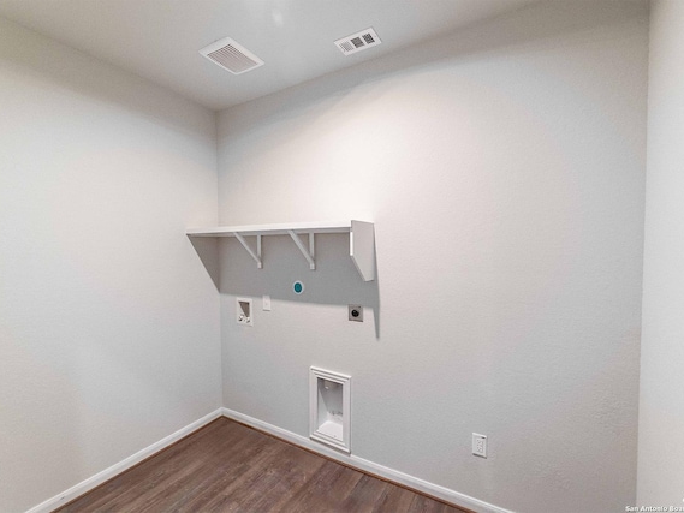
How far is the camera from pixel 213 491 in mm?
1744

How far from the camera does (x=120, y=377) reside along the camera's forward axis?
1.95m

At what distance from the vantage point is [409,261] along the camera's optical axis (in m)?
1.70

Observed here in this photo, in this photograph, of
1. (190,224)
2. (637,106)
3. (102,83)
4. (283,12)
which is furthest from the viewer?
(190,224)

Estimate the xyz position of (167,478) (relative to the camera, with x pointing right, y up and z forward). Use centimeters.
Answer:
(-110, -141, 186)

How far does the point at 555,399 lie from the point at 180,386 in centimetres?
248

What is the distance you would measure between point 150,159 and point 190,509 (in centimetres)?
222

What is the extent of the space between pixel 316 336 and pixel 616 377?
1618mm

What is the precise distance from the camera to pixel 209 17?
1.49m

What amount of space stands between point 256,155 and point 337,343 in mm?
1573

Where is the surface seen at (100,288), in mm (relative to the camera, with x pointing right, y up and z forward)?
(-1505, -205, 1854)

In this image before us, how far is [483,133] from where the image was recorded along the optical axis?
1.48 m

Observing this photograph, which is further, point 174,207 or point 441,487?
point 174,207

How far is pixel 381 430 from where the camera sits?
1.81 meters

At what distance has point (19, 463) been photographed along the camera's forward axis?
5.10 feet

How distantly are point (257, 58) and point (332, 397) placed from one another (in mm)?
2335

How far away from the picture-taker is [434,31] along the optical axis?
156 cm

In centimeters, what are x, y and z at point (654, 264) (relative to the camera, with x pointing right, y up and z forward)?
(120, -3, 106)

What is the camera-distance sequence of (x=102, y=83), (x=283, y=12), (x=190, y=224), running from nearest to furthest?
1. (x=283, y=12)
2. (x=102, y=83)
3. (x=190, y=224)

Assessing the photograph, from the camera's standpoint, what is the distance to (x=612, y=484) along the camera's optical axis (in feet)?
4.04

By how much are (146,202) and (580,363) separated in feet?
9.01

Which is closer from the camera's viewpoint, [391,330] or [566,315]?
[566,315]

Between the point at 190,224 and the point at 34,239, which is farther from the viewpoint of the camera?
the point at 190,224
